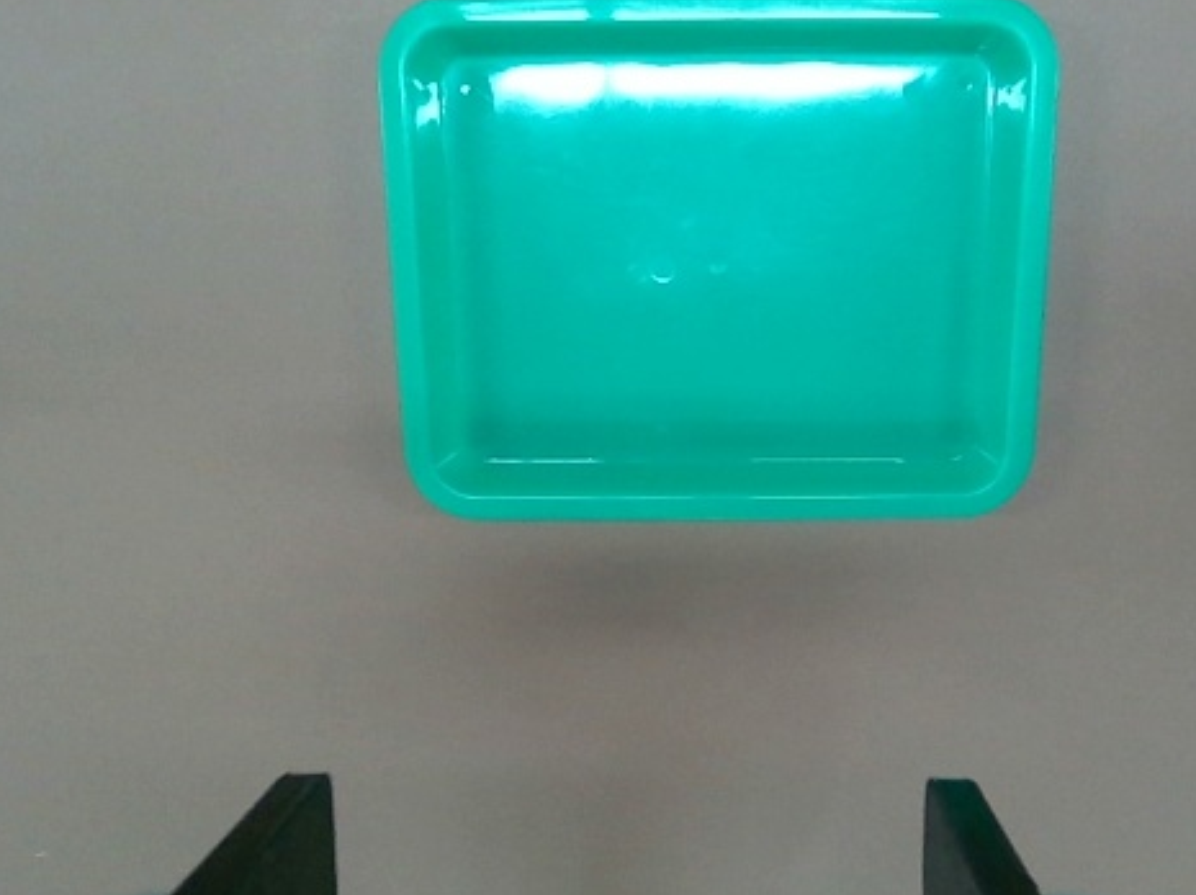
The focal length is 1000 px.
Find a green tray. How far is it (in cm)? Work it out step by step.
Pixel: (718, 243)
Edges: (392, 257), (1045, 257)
Apparent size = 1045 - 392 = 653 px
Actual size ~ 33.0 cm
Distance = focal length * actual size / apparent size = 1000 * 33.0 / 653 = 50.5 cm
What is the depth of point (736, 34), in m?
0.492
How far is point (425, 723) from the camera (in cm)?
59.3
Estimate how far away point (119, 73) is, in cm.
51.2
